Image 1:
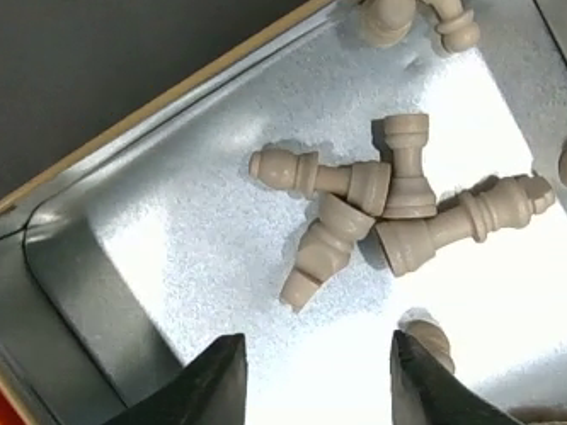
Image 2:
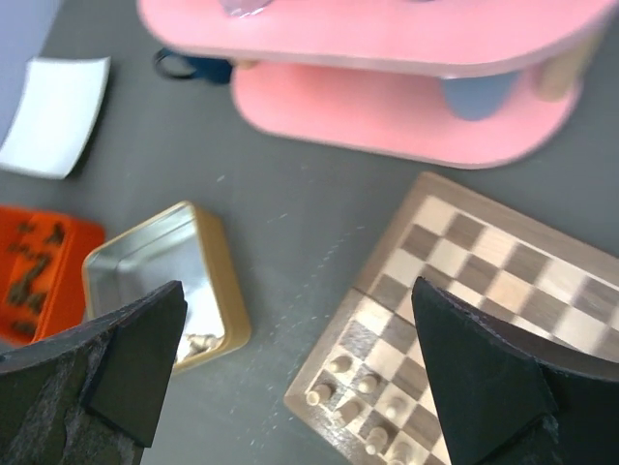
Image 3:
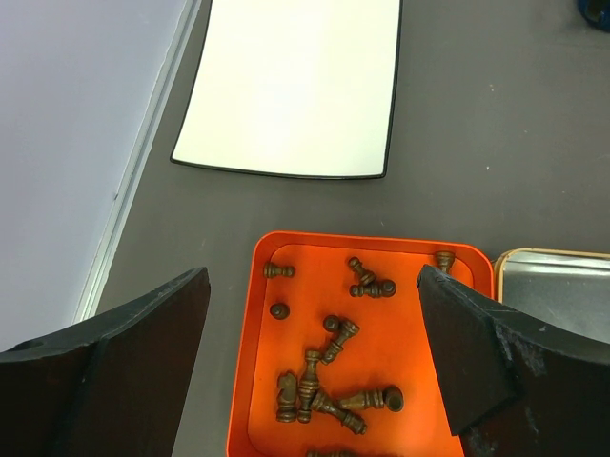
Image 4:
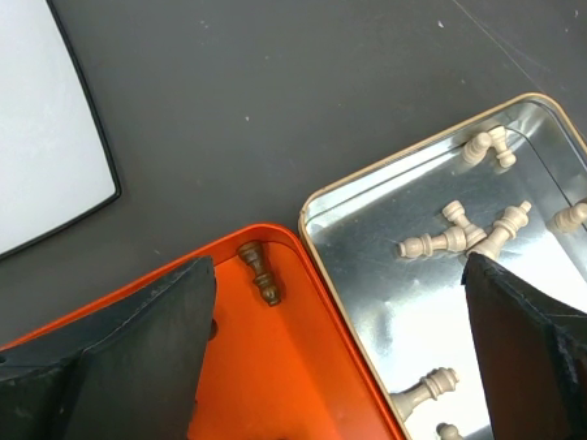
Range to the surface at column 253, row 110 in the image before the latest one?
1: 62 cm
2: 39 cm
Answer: 2
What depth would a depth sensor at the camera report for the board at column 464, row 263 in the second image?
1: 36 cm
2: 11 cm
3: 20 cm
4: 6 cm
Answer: 1
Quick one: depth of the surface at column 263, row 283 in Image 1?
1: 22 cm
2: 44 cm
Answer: 1
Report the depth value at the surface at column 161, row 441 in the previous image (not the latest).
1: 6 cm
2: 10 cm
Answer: 2
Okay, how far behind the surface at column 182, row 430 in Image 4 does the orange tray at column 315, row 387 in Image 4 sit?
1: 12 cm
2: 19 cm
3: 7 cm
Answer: 2
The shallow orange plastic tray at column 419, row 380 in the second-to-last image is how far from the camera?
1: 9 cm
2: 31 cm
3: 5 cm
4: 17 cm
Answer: 2
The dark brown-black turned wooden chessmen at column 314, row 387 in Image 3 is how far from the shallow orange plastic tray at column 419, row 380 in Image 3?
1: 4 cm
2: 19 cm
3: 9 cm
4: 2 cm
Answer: 3
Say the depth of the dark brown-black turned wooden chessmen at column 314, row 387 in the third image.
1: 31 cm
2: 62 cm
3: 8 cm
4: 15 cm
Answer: 1
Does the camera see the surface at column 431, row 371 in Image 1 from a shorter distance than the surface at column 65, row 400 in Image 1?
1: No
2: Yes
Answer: 2
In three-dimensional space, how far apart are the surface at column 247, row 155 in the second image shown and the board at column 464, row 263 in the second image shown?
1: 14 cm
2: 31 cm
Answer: 2
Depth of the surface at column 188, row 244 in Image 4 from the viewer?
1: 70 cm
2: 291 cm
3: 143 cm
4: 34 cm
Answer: 4
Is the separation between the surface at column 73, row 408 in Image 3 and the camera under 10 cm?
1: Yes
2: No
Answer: 1
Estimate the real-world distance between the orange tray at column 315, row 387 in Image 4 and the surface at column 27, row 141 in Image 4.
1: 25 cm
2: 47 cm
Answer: 1
